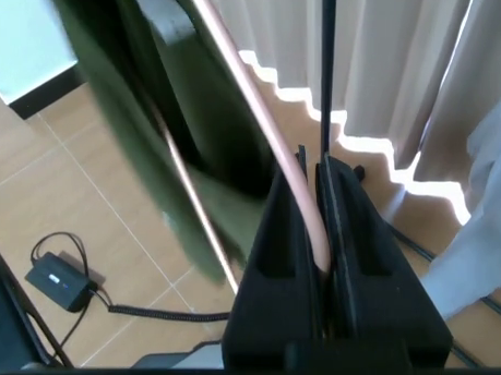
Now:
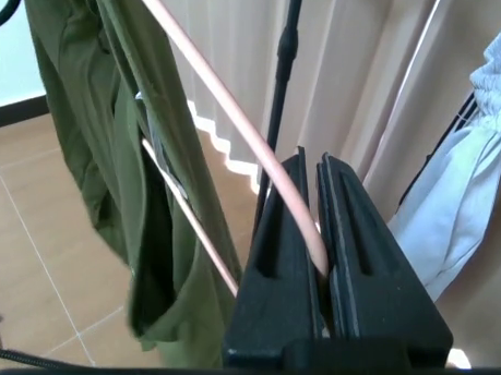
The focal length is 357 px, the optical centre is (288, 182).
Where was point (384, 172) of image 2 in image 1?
[467, 67]
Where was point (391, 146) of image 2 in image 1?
[475, 32]
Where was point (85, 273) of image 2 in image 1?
[165, 228]
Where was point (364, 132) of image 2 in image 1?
[436, 21]
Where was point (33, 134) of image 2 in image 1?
[83, 102]
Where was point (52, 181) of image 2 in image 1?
[113, 145]
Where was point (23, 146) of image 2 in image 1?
[78, 116]
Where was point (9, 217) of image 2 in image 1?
[85, 187]
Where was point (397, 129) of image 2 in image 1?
[484, 6]
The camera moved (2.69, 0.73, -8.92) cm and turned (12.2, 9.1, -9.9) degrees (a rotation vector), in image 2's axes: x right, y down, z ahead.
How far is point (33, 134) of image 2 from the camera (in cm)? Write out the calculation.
In image 1: (83, 102)
Lens distortion: too large to triangulate
Depth by eye ≈ 151.2 cm
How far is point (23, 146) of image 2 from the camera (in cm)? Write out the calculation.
In image 1: (78, 116)
Lens distortion: too large to triangulate
Depth by eye ≈ 146.4 cm
